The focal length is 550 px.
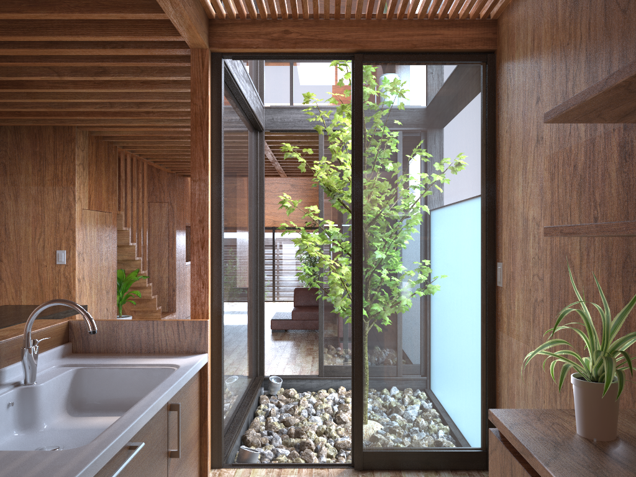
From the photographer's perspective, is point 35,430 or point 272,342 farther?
point 272,342

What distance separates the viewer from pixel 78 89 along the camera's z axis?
3770 mm

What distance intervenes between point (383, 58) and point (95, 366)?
211 cm

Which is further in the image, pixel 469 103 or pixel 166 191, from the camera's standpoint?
pixel 166 191

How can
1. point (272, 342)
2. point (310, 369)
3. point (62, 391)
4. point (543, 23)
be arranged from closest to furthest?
point (62, 391)
point (543, 23)
point (310, 369)
point (272, 342)

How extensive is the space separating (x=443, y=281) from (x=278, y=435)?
1.78 meters

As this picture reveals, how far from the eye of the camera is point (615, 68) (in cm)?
175

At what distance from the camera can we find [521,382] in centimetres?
260

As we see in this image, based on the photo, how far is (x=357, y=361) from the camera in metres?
2.99

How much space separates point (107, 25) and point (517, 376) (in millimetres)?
2685

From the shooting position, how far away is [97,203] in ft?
18.1

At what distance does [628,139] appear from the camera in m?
1.68

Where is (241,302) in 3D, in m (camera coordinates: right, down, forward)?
(-0.65, 0.47, 4.21)

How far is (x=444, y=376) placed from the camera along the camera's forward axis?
301cm

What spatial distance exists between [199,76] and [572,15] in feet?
6.08

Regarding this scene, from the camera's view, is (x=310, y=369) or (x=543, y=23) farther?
(x=310, y=369)

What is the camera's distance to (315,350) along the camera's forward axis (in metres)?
6.32

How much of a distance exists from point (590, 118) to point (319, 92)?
380 cm

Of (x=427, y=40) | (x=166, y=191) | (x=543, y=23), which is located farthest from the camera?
(x=166, y=191)

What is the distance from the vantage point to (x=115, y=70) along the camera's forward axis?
349 cm

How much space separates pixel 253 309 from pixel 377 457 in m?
2.17

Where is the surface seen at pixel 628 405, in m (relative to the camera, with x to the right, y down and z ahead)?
(0.92, 0.50, 1.68)

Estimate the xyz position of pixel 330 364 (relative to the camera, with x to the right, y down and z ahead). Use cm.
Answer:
(3, 113, 509)
